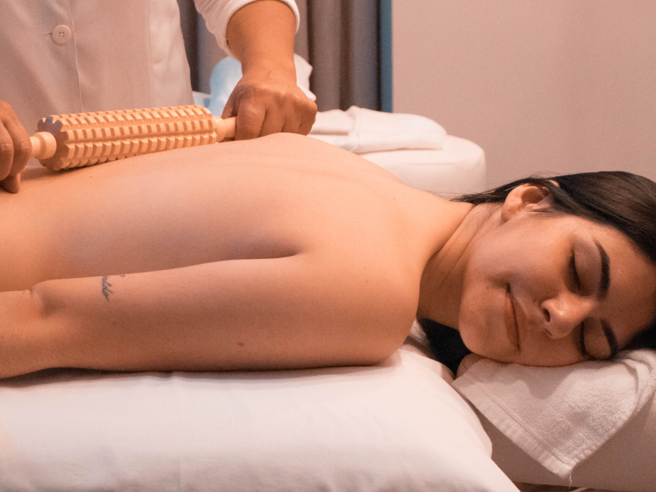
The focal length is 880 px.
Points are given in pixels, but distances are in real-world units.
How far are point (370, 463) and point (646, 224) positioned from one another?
0.55m

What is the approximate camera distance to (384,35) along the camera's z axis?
2883mm

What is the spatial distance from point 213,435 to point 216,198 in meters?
0.33

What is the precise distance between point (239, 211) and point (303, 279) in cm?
14

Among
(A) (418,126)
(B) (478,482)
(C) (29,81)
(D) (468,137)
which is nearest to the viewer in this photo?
(B) (478,482)

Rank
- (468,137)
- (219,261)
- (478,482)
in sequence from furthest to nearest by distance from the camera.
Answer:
1. (468,137)
2. (219,261)
3. (478,482)

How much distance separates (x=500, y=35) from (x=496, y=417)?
5.99ft

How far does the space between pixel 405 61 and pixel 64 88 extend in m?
1.46

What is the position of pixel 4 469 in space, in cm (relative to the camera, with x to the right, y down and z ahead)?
(-30, 21, 80)

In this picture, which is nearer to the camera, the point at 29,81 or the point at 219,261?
the point at 219,261

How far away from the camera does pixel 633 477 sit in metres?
1.12

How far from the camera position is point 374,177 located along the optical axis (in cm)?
125

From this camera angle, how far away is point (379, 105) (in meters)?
3.00

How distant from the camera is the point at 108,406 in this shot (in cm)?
89

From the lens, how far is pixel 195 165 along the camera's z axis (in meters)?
1.13

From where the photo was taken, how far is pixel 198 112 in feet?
4.07

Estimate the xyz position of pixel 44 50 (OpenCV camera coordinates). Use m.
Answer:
(-0.47, -0.32, 1.40)

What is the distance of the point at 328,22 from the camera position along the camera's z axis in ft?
9.40

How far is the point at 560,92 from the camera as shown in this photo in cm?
275

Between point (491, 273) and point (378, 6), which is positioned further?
point (378, 6)

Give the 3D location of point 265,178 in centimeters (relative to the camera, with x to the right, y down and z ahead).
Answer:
(-8, -8, 109)

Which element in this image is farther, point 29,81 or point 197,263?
point 29,81

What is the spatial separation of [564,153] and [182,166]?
189cm
